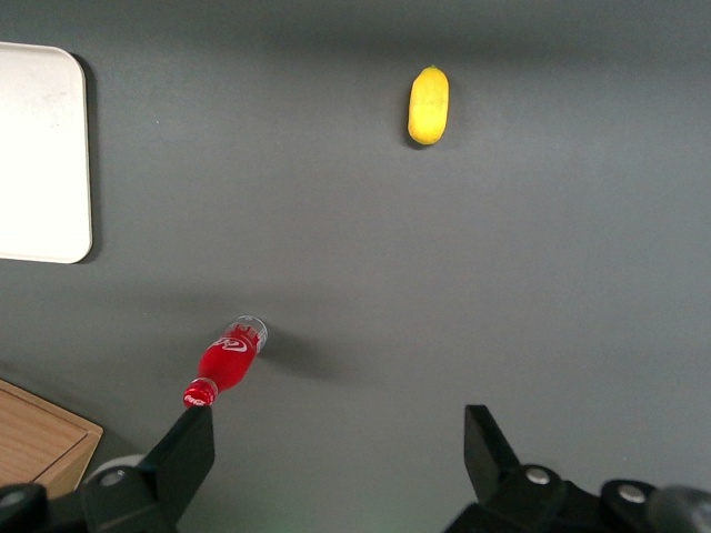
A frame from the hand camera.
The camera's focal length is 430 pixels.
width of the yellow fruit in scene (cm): 5
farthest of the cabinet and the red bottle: cabinet
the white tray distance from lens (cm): 55
